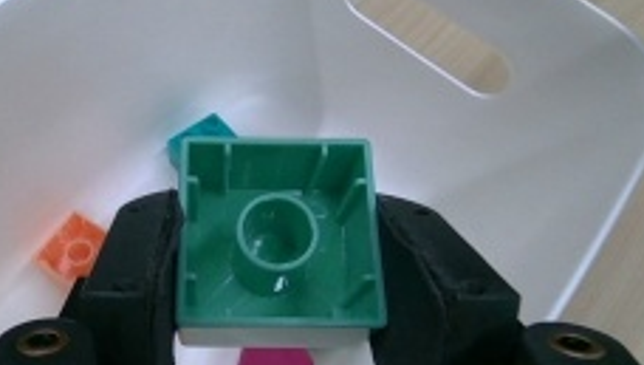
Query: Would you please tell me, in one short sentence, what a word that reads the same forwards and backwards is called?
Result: It is called a palindrome.
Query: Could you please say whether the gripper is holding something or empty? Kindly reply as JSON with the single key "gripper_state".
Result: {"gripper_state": "holding something"}
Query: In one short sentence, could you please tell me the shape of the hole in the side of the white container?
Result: It is a long slot with rounded ends.
Query: Which is the more distant of pixel [283, 49] and the green brick at [275, 239]?
Result: pixel [283, 49]
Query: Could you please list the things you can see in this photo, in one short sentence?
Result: There are green, teal, orange and pink toy pieces, a white container and black gripper fingers on a light wooden surface.
